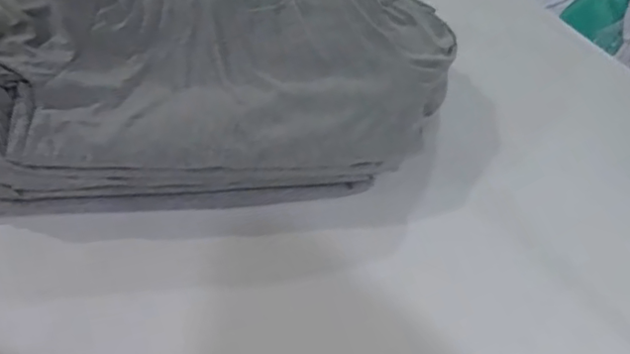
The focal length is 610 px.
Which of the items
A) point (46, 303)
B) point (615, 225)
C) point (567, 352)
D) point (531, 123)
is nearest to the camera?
point (46, 303)

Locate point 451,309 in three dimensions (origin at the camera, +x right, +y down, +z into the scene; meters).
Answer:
(0.179, 0.174, 0.796)

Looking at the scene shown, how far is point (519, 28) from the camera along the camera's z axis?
3.514ft

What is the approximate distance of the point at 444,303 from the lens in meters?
0.798

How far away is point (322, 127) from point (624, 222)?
0.483 m

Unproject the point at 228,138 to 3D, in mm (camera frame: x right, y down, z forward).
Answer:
(-106, -47, 742)

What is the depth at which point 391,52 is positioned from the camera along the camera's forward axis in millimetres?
831

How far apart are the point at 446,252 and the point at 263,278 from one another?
0.250m

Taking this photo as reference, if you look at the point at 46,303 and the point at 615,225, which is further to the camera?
the point at 615,225

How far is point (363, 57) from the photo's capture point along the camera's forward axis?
0.816 metres

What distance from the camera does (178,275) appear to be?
2.421 feet

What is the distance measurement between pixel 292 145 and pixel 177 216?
0.591 ft

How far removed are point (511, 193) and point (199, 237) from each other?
468 mm

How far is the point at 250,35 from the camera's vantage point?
79.4 cm

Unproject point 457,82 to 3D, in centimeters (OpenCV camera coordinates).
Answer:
(24.8, -16.5, 105.8)

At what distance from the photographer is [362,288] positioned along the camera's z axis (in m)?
0.775

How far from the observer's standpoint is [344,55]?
0.814 meters

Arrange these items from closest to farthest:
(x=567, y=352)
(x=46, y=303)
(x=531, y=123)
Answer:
(x=46, y=303) < (x=567, y=352) < (x=531, y=123)

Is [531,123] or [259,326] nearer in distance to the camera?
[259,326]

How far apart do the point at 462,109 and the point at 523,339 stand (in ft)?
1.310

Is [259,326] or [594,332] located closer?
[259,326]

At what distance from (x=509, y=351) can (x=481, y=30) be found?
56.1 cm

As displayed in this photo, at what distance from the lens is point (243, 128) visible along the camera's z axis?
750 mm
